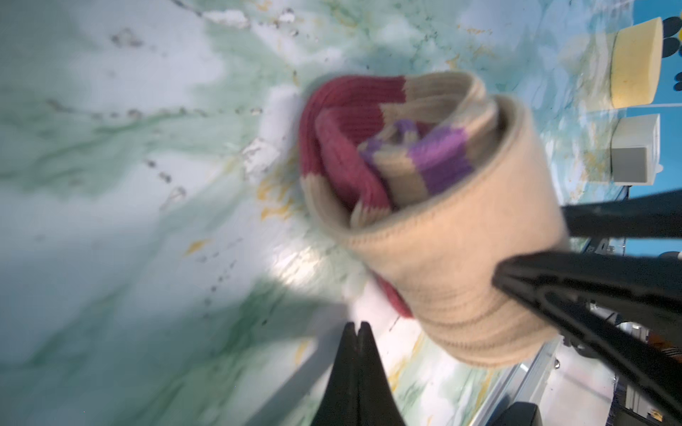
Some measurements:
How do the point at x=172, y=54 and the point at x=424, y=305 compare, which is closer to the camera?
the point at x=172, y=54
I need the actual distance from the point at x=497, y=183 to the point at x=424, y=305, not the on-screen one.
4.7 cm
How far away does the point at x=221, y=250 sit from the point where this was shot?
6.9 cm
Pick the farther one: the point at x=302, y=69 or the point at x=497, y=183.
the point at x=302, y=69
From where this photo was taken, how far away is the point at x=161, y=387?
6.3 cm
